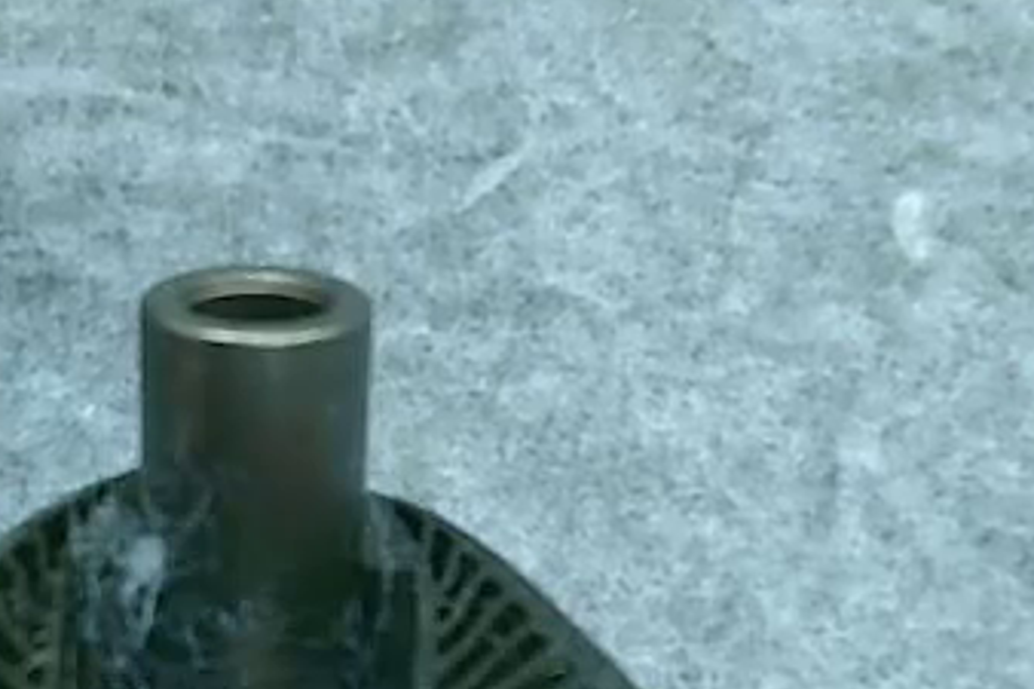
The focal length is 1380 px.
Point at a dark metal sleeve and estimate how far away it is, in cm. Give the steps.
Position in the image: (252, 350)
Edge pixels: (142, 503), (368, 503)
Span in the image = 368 − 142 = 226 px
Actual span ≈ 1.8 cm
Depth = focal length × actual span ÷ span in the image = 1380 × 1.8 ÷ 226 = 11.0 cm
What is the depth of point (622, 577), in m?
0.167
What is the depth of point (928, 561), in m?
0.167
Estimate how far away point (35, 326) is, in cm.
17.7
